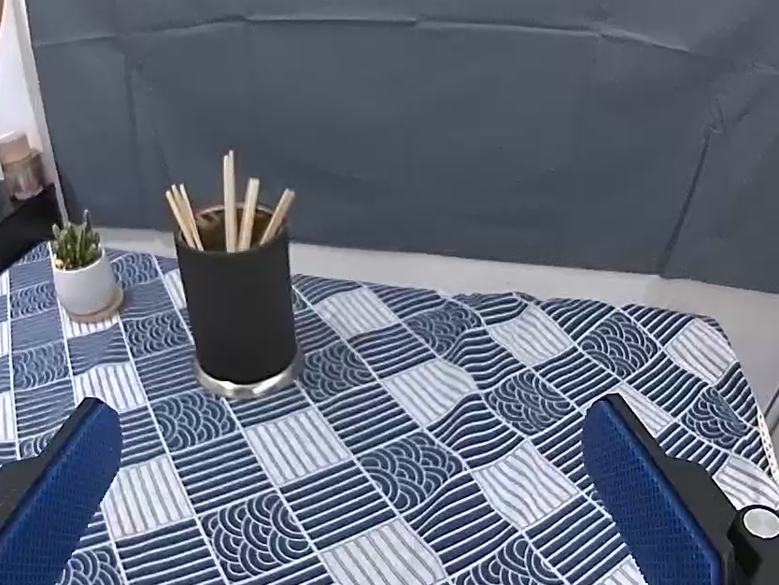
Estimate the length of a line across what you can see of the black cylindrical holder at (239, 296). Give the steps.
Physical span ~ 9.7 cm
Edges: (187, 306), (291, 297)
Span in the image = sqrt((291 - 187)**2 + (306 - 297)**2) = 104 px
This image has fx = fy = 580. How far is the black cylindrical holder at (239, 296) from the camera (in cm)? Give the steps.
Depth = focal length * physical span / span in the image = 580 * 9.7 / 104 = 54.1 cm
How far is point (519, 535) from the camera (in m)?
0.392
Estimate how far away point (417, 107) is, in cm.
65.8
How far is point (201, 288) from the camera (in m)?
0.498
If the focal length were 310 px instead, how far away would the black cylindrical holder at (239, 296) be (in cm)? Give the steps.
Depth = focal length * physical span / span in the image = 310 * 9.7 / 104 = 28.9 cm
